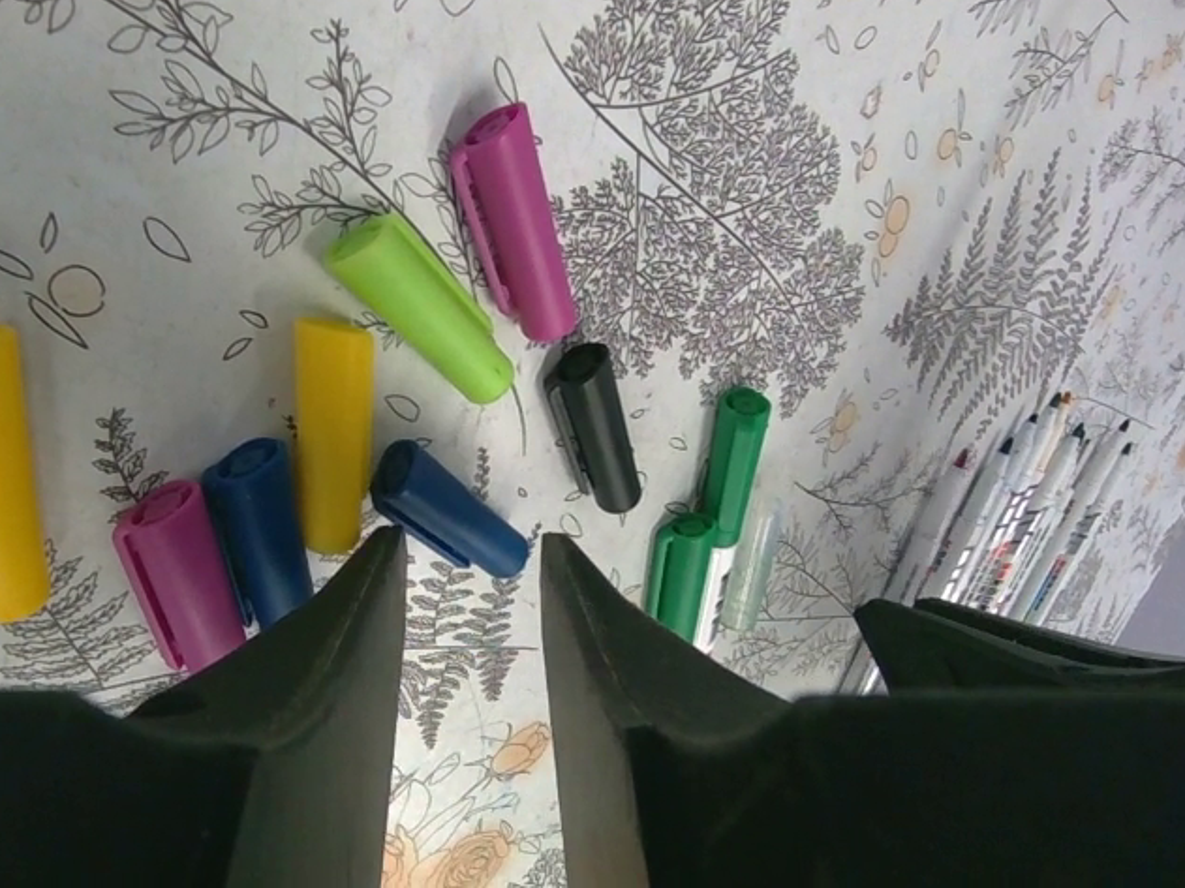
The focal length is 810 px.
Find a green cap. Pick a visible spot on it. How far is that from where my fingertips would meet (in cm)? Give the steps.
Where the fingertips would meet: pixel (478, 548), depth ≈ 14.9 cm
Green cap: pixel (384, 263), depth ≈ 12.5 cm
Ahead = object depth - fingertip depth = 12.5 - 14.9 = -2.4 cm
Right of the fingertips ≈ -1.4 cm
Down from the fingertips ≈ -4.7 cm
Total distance = √(ahead² + right² + down²) = √((-2.4)² + (-1.4)² + (-4.7)²) = 5.5 cm
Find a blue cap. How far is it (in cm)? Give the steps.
Pixel: (423, 498)
Edge pixels: (424, 542), (469, 491)
Size in the image = √((469 - 424)² + (542 - 491)²) = 68 px
True size ≈ 1.3 cm
Distance from the camera = focal length · true size / size in the image = 810 · 1.3 / 68 = 15.5 cm
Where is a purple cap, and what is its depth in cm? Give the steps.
Pixel: (162, 535)
Edge pixels: (134, 592), (223, 564)
Size in the image = √((223 - 134)² + (592 - 564)²) = 93 px
True size ≈ 1.5 cm
Distance from the camera = focal length · true size / size in the image = 810 · 1.5 / 93 = 13.1 cm
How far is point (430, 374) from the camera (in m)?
0.151
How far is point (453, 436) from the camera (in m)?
0.160
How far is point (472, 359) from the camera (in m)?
0.141
